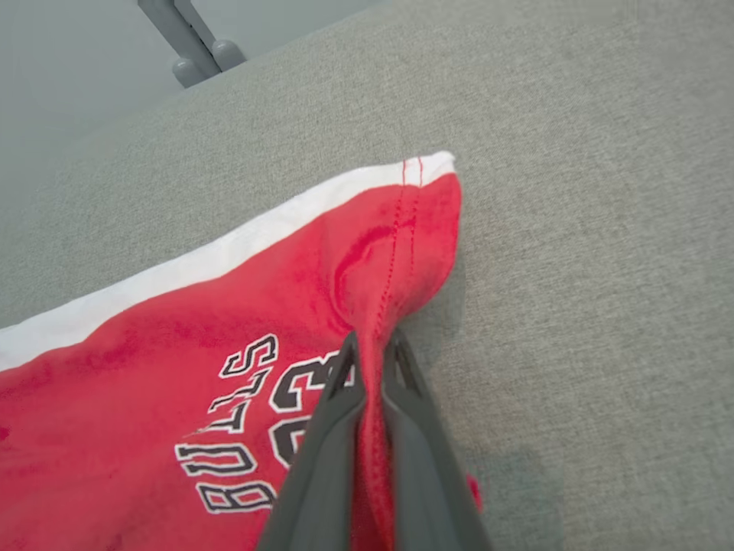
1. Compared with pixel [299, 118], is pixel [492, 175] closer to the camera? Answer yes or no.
Yes.
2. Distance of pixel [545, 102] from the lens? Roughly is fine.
Maybe 18 cm.
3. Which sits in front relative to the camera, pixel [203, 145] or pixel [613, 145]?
Pixel [613, 145], I think.
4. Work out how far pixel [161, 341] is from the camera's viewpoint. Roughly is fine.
Somewhere near 16 cm.
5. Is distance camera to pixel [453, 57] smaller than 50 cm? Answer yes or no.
Yes.
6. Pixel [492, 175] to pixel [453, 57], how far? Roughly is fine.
They're about 9 cm apart.
